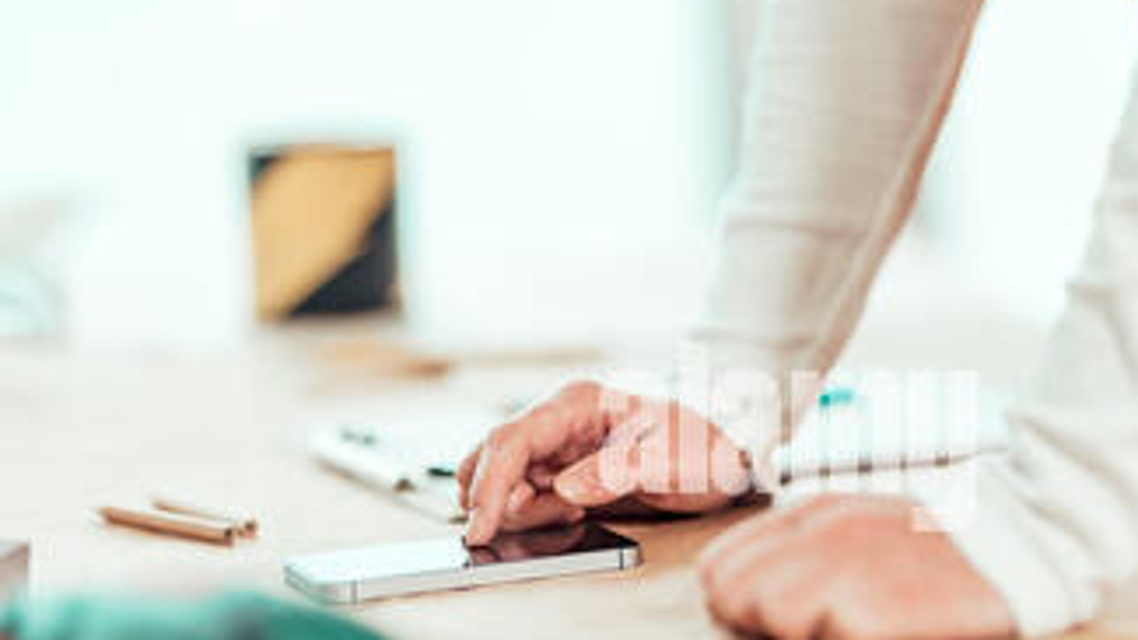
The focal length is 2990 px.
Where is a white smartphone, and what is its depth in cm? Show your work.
Location: (460, 564)
Edges: (285, 582), (639, 547)
Size in pixels = sqrt((639 - 285)^2 + (582 - 547)^2) = 356 px
True size ≈ 13.3 cm
Depth = focal length * true size / size in pixels = 2990 * 13.3 / 356 = 111.7 cm
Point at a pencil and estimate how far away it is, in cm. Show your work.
Location: (173, 526)
Edges: (99, 512), (236, 533)
Size in pixels = sqrt((236 - 99)^2 + (533 - 512)^2) = 139 px
True size ≈ 5.6 cm
Depth = focal length * true size / size in pixels = 2990 * 5.6 / 139 = 120.5 cm
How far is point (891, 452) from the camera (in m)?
1.342
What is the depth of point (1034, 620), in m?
0.998
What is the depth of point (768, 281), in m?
1.239
